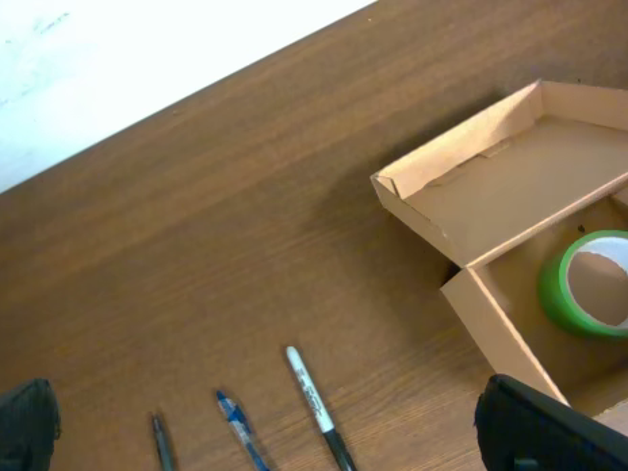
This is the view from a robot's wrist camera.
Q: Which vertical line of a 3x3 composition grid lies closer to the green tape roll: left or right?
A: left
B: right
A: B
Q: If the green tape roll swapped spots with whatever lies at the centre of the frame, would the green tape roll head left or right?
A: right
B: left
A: B
